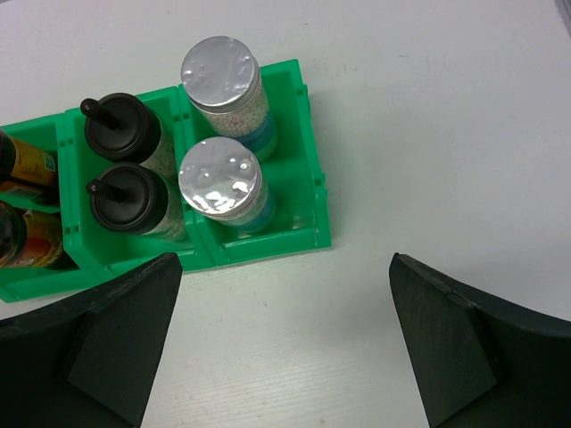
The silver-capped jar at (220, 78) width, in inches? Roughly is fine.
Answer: Looks like 2 in.
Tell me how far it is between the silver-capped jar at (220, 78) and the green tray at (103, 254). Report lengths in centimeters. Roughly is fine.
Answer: roughly 22 cm
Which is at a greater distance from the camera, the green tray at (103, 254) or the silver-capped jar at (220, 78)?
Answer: Looks like the green tray.
